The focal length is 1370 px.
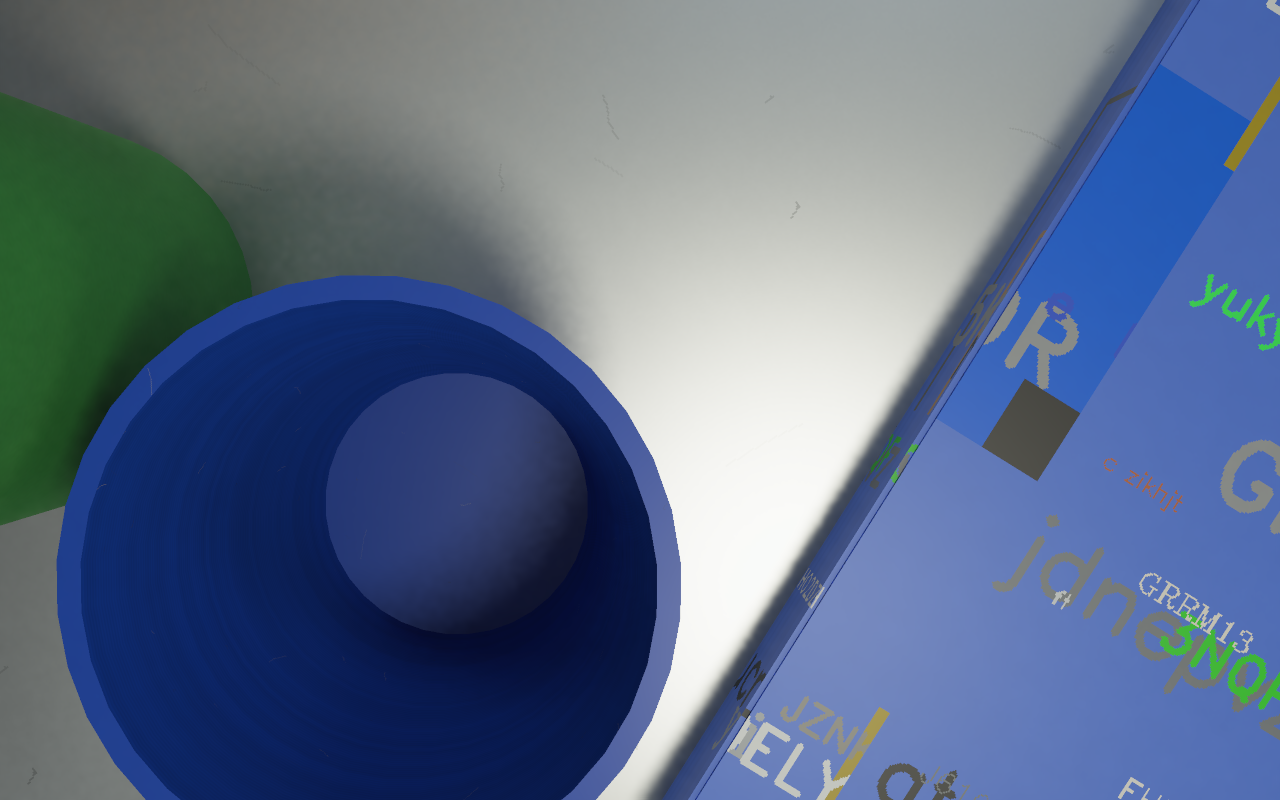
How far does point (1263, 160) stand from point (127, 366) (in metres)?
0.187

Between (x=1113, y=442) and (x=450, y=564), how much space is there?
0.120m

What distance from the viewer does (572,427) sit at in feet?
0.749

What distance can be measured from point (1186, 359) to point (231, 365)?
0.158 meters

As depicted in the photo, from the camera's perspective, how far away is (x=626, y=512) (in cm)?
19.4

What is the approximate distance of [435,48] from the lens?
0.828ft

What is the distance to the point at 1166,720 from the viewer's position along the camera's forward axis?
0.781 ft

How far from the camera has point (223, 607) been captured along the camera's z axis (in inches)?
8.13

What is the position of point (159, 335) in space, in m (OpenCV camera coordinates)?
(-0.072, -0.010, 0.205)

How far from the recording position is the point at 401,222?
0.254 m

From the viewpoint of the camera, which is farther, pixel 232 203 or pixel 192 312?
pixel 232 203

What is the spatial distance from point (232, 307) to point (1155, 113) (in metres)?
0.157

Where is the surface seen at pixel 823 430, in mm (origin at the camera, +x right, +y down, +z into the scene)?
(34, 6, 256)

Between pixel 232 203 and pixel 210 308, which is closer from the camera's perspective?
pixel 210 308

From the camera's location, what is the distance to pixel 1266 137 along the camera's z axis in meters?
0.233

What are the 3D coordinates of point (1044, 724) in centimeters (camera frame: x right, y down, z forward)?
(7.1, 5.7, 23.8)

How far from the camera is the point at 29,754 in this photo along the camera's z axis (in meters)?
0.259

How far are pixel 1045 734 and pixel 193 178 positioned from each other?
0.184 metres

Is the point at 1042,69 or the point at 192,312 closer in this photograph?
the point at 192,312

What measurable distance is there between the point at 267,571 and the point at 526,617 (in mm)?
50

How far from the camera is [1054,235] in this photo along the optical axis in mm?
234
